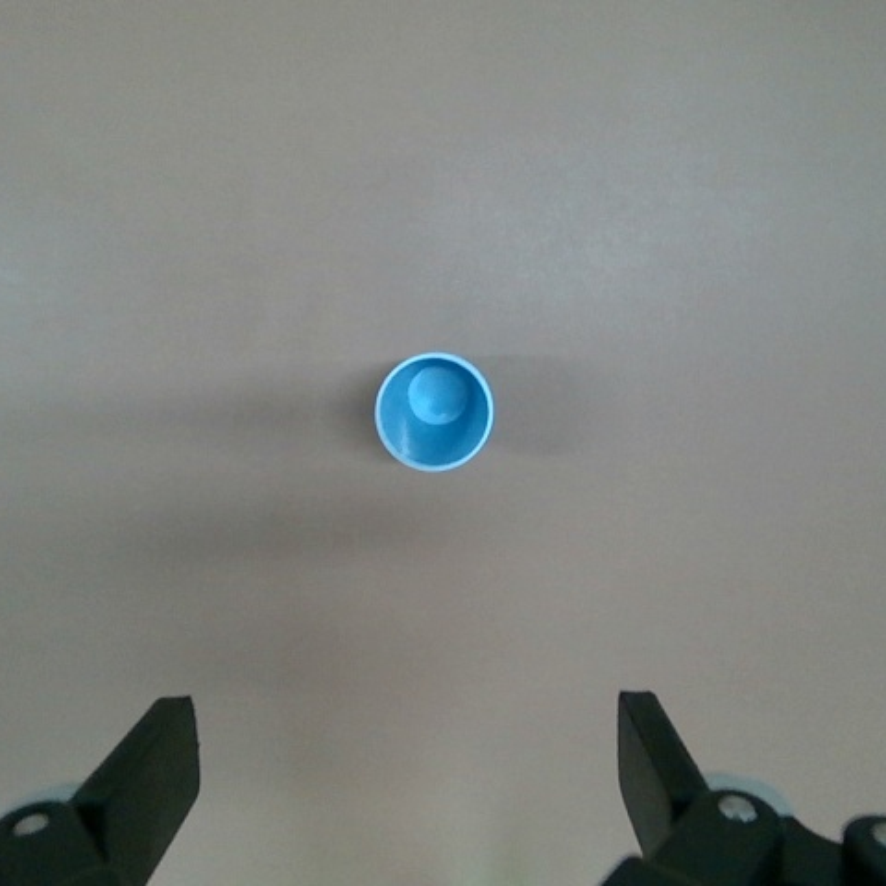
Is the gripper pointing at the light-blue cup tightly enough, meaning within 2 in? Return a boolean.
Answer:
true
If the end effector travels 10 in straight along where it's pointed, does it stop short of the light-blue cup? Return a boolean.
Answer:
true
